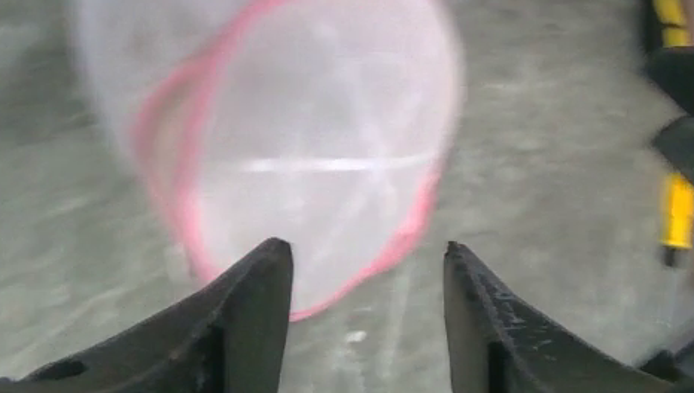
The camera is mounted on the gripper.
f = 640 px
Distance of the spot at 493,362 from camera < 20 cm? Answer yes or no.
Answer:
yes
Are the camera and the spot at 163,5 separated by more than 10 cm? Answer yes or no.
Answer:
yes
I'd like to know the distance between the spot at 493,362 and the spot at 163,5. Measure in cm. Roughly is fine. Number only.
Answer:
20
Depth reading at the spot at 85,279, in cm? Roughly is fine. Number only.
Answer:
27
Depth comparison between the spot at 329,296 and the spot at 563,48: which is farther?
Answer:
spot at 563,48
